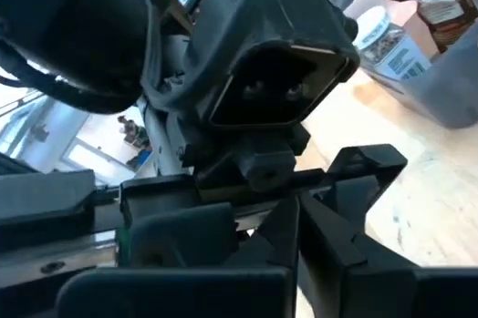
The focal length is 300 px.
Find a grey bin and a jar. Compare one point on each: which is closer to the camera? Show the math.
Grey bin: pixel (454, 94), depth ≈ 24.9 cm
Jar: pixel (391, 56), depth ≈ 29.1 cm
Depths: 24.9 < 29.1
Closer: grey bin
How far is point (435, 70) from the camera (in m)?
0.236
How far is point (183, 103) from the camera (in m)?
0.117
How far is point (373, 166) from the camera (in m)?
0.159
